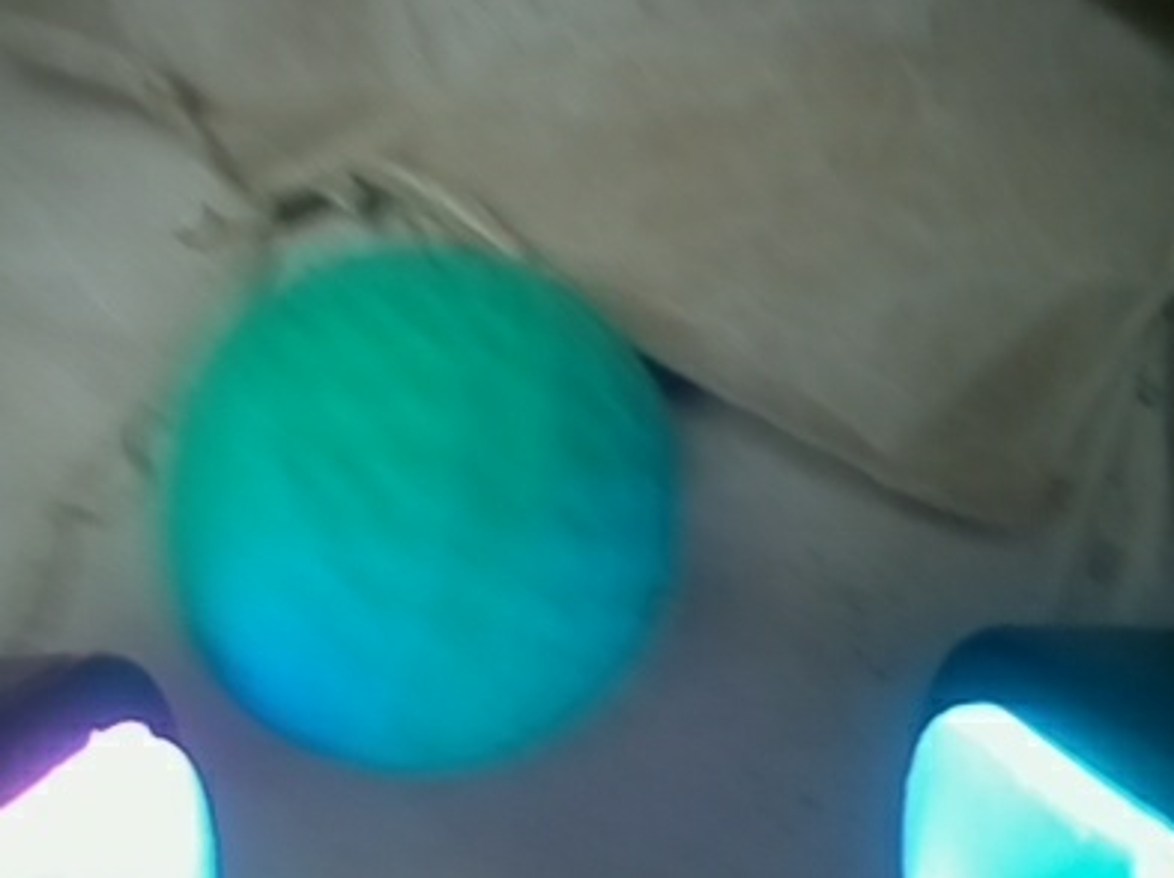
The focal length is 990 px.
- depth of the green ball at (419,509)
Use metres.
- 0.062 metres
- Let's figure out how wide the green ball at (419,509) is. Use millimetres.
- 35 millimetres
